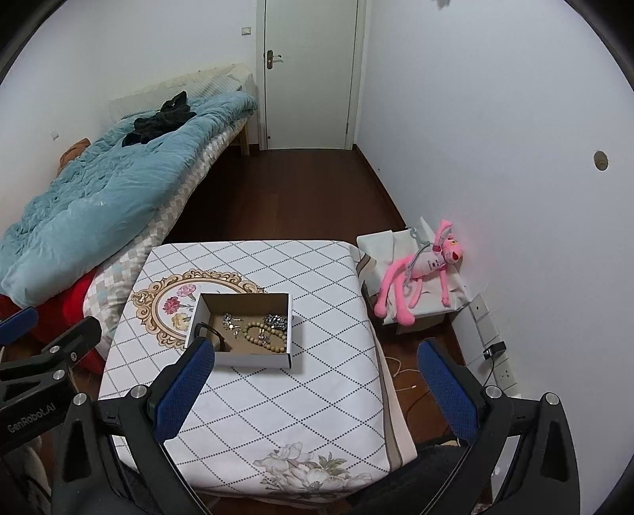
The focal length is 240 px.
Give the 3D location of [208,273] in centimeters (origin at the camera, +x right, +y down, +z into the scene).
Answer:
(-26.1, 1.1, 55.7)

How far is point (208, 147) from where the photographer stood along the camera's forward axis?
3.728 ft

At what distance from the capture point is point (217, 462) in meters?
0.28

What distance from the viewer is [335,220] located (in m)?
1.46

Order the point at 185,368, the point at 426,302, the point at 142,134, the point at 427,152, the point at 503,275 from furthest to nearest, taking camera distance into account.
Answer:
the point at 142,134 → the point at 427,152 → the point at 426,302 → the point at 503,275 → the point at 185,368

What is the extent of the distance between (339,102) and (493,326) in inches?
86.58

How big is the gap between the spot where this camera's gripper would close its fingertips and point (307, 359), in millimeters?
328

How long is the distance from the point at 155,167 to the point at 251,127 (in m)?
1.68

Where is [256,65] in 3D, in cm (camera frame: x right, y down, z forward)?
(-51.6, -180.6, 155.6)

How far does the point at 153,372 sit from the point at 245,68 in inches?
87.49

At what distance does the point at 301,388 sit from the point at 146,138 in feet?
5.39

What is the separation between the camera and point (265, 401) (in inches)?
14.60

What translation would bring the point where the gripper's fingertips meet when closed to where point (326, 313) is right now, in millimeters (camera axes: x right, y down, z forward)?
(22, 54, 370)

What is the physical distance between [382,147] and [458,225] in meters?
1.02

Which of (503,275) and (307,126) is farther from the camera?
(307,126)

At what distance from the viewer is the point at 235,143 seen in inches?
84.05

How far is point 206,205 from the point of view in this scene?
1.52m

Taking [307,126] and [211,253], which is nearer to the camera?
[211,253]

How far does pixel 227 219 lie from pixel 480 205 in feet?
4.38

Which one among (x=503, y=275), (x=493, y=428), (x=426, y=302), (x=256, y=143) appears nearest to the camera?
(x=493, y=428)

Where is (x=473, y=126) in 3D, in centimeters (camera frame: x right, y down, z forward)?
(55.6, -50.0, 61.7)

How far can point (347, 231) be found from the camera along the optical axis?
1392 millimetres

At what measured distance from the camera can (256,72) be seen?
1593mm

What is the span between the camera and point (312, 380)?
40.3cm

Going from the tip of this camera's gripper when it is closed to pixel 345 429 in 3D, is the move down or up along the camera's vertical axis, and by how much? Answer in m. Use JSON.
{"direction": "down", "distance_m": 0.229}

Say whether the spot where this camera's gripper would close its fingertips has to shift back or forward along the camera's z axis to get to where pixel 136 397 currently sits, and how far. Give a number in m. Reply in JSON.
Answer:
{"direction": "back", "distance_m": 0.072}

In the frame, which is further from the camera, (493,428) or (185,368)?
(185,368)
